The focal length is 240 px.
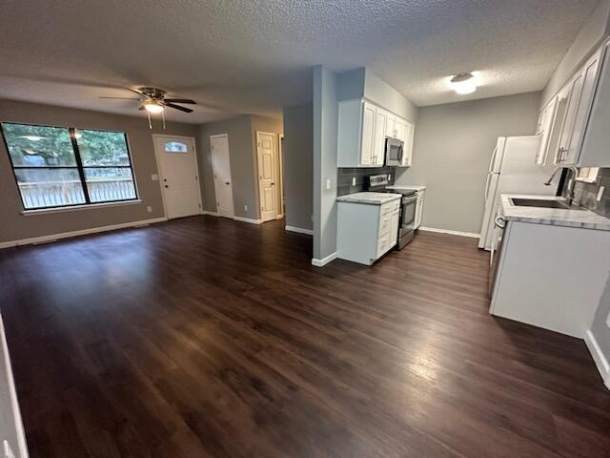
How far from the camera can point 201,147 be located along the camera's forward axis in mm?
6961

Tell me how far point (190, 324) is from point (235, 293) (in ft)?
2.06

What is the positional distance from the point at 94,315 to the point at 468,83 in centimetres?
527

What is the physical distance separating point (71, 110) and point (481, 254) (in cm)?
798

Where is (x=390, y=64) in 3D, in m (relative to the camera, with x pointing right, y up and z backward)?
(1.01, 1.95, -2.88)

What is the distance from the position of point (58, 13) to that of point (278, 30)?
1685 millimetres

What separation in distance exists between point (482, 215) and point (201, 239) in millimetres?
5475

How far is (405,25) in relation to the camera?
2.07 metres

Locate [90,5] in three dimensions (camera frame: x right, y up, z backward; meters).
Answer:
(-1.57, 1.63, -1.78)

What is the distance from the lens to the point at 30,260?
3.79m

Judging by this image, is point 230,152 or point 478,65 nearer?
point 478,65

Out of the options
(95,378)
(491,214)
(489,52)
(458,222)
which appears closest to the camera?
(95,378)

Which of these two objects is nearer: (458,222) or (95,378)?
(95,378)

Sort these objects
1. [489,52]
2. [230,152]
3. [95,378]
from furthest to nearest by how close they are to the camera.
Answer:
[230,152] > [489,52] > [95,378]

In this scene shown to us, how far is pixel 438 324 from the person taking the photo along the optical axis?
2.21 m

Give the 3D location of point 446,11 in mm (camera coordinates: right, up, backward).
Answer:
(1099, 1684, -1888)

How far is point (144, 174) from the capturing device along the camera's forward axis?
596 centimetres

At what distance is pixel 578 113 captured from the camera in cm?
196

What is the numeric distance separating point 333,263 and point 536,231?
2240 mm

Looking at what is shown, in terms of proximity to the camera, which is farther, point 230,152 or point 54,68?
point 230,152

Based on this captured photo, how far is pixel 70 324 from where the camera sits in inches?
89.3

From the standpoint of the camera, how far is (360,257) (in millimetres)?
3562

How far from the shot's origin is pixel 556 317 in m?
2.09
